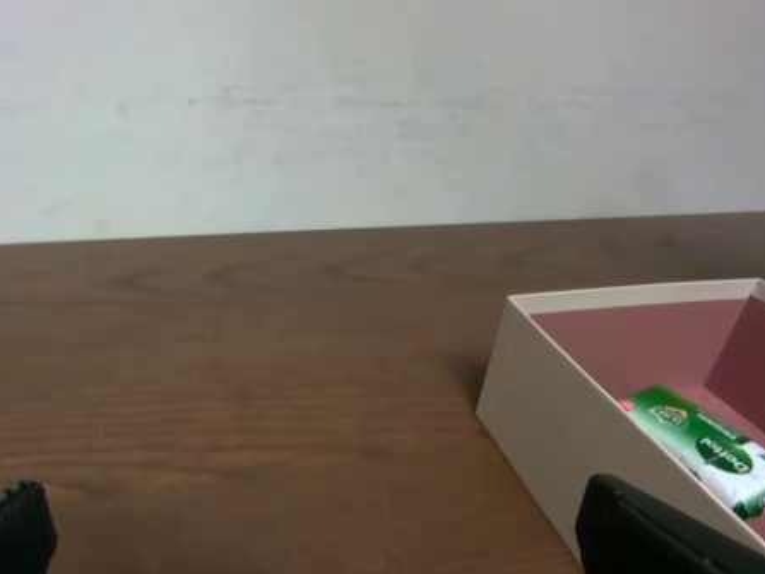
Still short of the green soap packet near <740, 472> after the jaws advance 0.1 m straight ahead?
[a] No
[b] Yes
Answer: [b]
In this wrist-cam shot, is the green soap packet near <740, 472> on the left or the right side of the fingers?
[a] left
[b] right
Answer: [b]
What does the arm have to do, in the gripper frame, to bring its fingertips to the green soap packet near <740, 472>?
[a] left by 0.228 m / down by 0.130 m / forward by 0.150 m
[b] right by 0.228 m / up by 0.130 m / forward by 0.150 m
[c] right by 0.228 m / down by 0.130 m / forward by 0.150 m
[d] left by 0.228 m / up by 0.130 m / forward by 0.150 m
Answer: [c]
